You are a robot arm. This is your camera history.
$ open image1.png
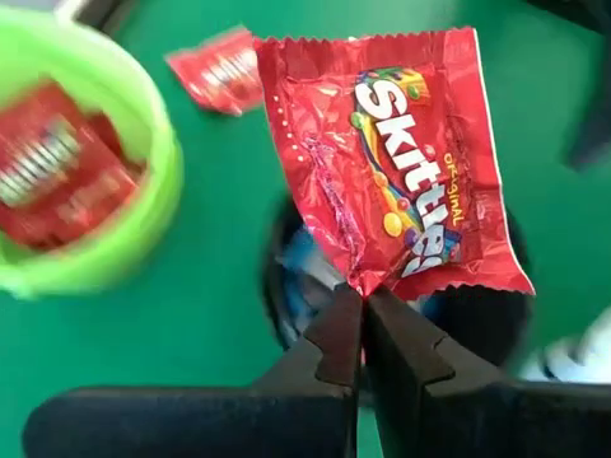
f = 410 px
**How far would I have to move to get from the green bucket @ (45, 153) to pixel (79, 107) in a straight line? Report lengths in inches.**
Just about 1.5 inches.

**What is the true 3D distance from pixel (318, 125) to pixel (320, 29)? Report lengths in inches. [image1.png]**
Looks like 13.8 inches.

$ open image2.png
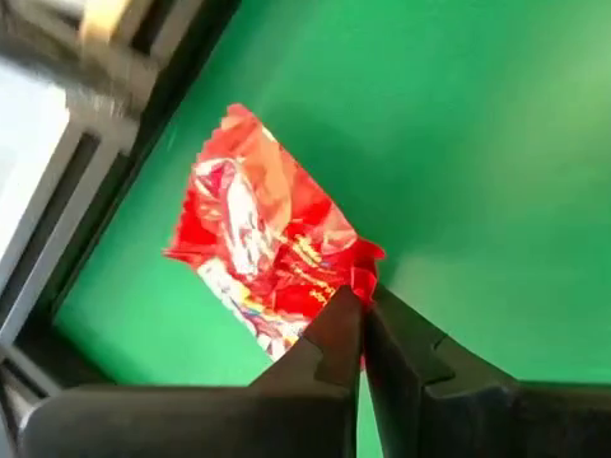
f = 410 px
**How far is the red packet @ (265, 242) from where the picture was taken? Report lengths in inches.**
4.4 inches or so.

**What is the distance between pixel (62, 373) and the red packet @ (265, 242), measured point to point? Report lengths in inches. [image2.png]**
Just about 4.7 inches.

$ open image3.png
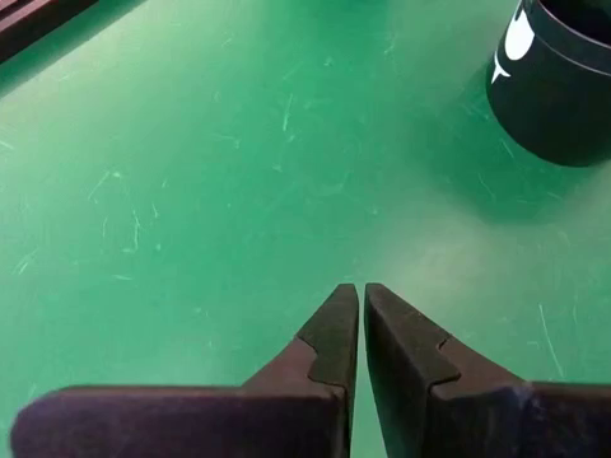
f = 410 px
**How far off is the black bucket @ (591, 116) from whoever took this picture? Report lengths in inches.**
Estimated at 8.3 inches.

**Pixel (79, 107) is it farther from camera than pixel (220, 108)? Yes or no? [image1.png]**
no

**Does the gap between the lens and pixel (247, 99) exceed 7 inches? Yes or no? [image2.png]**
no

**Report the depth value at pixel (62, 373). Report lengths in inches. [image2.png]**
Pixel (62, 373) sits about 6.7 inches away.

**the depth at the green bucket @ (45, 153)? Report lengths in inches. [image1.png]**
10.2 inches, roughly.

